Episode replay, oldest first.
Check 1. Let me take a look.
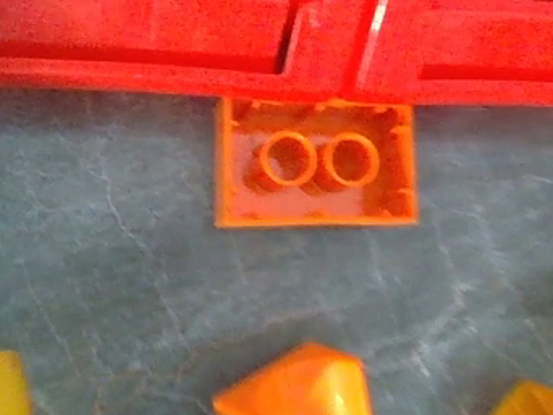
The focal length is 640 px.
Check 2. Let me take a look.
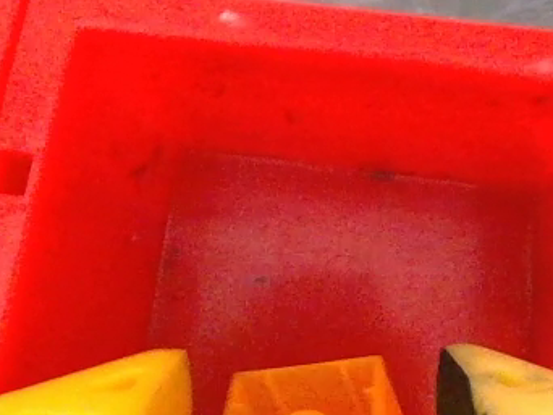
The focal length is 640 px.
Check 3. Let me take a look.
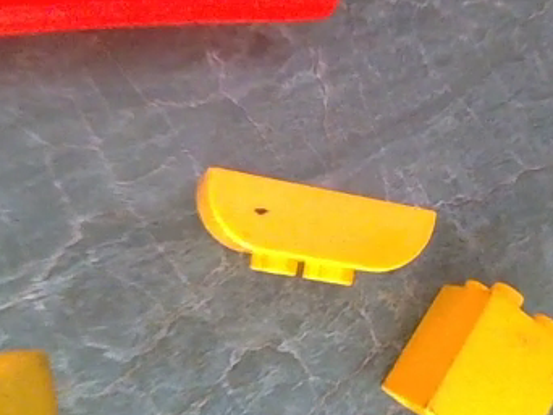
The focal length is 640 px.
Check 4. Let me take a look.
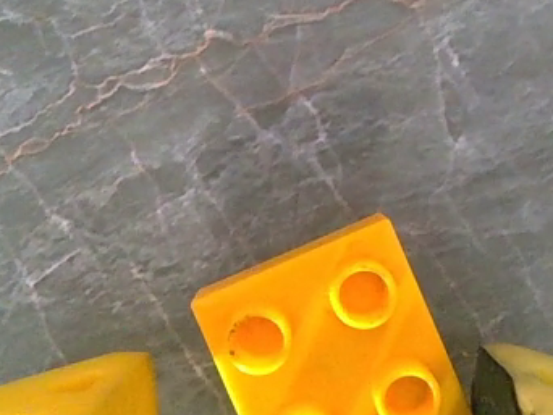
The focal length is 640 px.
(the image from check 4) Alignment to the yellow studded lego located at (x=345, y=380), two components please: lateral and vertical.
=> Right: 6 mm / up: 3 mm.
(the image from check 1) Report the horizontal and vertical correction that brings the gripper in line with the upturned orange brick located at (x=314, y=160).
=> Right: 2 mm / up: 1 mm.
